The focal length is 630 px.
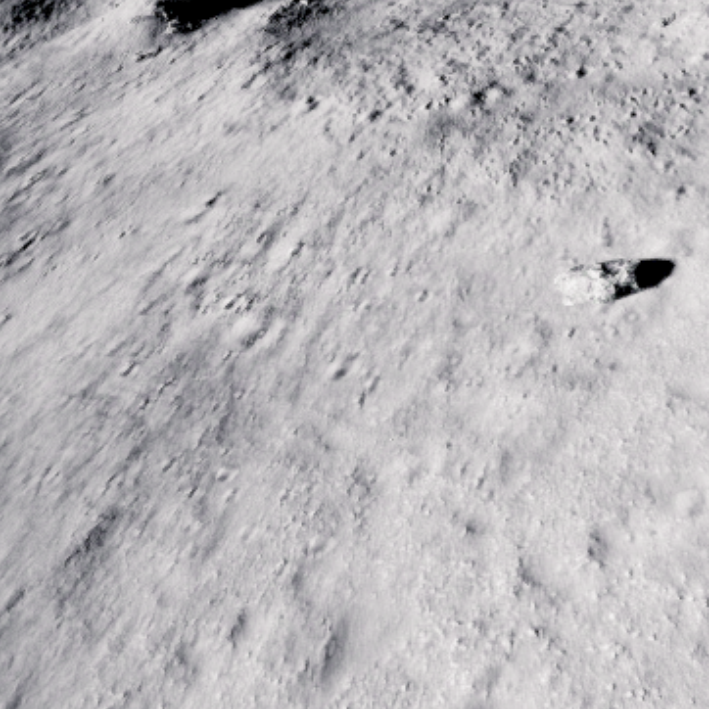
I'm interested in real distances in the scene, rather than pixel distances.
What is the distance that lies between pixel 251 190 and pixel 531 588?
20257 millimetres

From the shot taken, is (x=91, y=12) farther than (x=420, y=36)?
Yes

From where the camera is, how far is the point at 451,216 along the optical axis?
18331 mm

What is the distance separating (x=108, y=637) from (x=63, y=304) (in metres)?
14.4

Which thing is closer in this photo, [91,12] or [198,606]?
[198,606]

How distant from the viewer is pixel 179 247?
23491 mm

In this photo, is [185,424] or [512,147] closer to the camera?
[185,424]

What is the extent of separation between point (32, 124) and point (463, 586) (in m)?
45.2

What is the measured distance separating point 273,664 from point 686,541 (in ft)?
20.7

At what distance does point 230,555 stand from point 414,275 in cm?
864

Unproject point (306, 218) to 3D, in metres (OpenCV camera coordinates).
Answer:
(-1.52, -4.61, 21.91)

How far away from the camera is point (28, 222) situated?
1173 inches

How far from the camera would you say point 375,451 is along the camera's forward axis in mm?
12395

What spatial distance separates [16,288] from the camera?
24.9 meters

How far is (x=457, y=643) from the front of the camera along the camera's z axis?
8.37 meters

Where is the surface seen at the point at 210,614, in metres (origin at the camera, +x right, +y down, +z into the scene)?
(-2.43, 4.49, 10.98)

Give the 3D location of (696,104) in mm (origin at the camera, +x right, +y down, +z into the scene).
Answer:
(9869, -7176, 17341)

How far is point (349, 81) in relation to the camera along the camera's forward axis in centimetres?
3100

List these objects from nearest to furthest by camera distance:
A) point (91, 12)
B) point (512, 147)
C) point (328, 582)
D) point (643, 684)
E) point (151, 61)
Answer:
1. point (643, 684)
2. point (328, 582)
3. point (512, 147)
4. point (151, 61)
5. point (91, 12)

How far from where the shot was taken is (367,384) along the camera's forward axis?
14113 mm

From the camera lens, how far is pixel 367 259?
60.4 feet

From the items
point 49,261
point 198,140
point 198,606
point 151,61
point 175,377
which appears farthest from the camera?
point 151,61

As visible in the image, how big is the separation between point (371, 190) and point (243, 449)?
1105 cm
